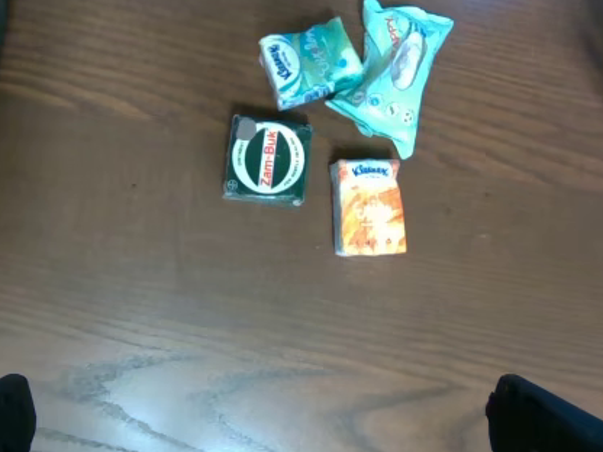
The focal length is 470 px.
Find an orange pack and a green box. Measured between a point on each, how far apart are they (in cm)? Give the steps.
Orange pack: pixel (367, 197), depth ~ 35.6 cm
Green box: pixel (271, 142), depth ~ 36.2 cm
Difference in the image plane ~ 8.4 cm
Depth difference = 36.2 - 35.6 = 0.6 cm
Distance = sqrt(difference in the image plane**2 + depth difference**2) = sqrt(8.4**2 + 0.6**2) = 8.4 cm
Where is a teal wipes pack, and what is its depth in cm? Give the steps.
Position in the image: (406, 32)
Edge pixels: (367, 135), (410, 8)
Size in pixels = sqrt((410 - 367)**2 + (135 - 8)**2) = 134 px
Real size ~ 11.0 cm
Distance = focal length * real size / size in pixels = 470 * 11.0 / 134 = 38.6 cm
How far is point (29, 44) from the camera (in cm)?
37.4
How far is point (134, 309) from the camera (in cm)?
36.8
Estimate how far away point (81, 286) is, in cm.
36.6
